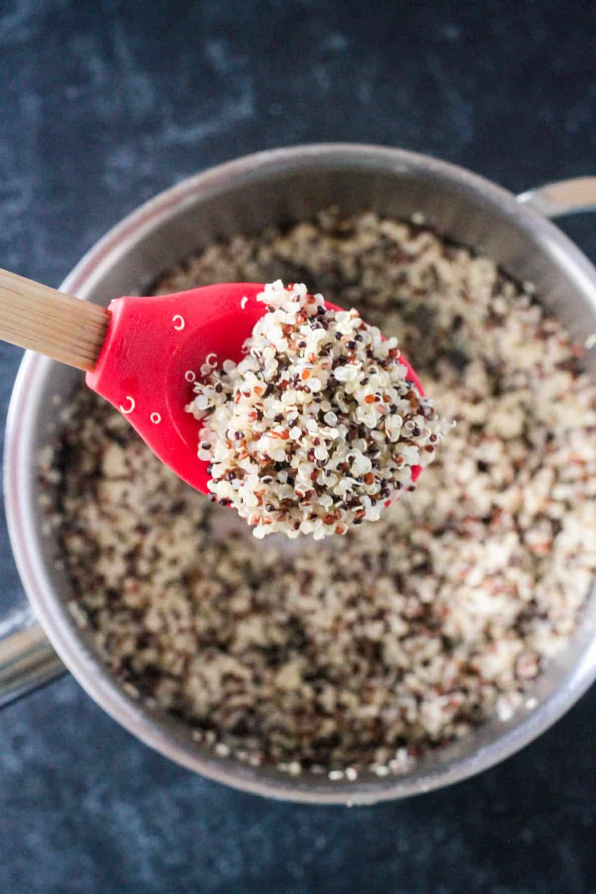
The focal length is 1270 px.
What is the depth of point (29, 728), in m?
0.397
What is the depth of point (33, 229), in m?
0.400
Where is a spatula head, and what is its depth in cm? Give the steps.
Location: (175, 363)
Endpoints: (127, 416), (250, 282)
Size in pixels = √((250 − 127)² + (416 − 282)²) = 182 px
True size ≈ 4.5 cm
Depth = focal length × true size / size in pixels = 1270 × 4.5 / 182 = 31.4 cm
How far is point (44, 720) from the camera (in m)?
0.397
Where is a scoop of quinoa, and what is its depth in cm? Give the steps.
Location: (313, 419)
Endpoints: (313, 536), (316, 294)
Size in pixels = √((316 − 313)² + (536 − 294)²) = 242 px
True size ≈ 5.6 cm
Depth = focal length × true size / size in pixels = 1270 × 5.6 / 242 = 29.4 cm
